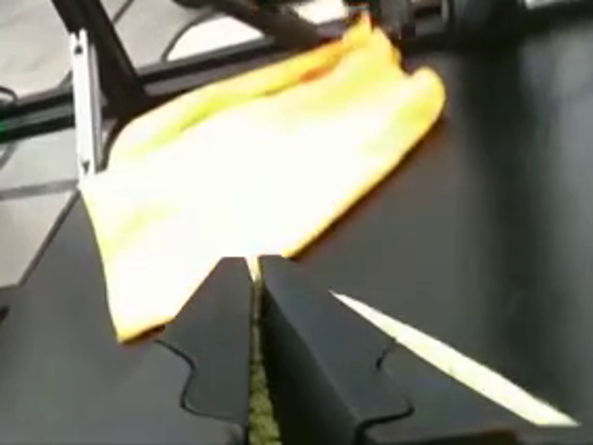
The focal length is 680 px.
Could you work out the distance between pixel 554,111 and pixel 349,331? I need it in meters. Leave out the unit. 0.451
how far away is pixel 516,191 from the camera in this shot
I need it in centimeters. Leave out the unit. 44.7
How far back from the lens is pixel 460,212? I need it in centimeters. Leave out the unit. 44.9
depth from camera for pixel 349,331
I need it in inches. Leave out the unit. 3.2
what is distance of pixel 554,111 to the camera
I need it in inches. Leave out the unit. 19.3
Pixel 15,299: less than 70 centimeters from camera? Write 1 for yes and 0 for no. 1
